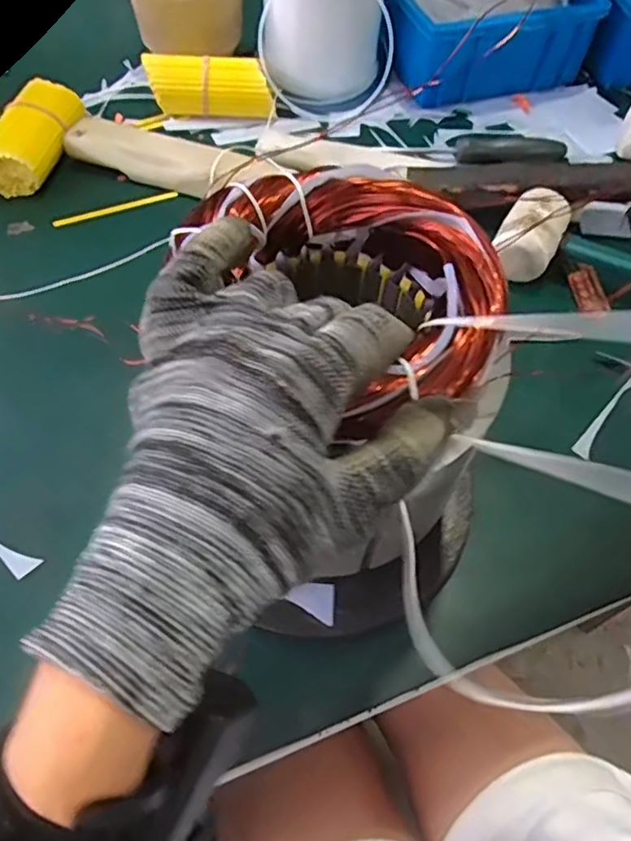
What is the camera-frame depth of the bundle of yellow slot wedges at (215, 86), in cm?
59.4
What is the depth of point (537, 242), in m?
0.47
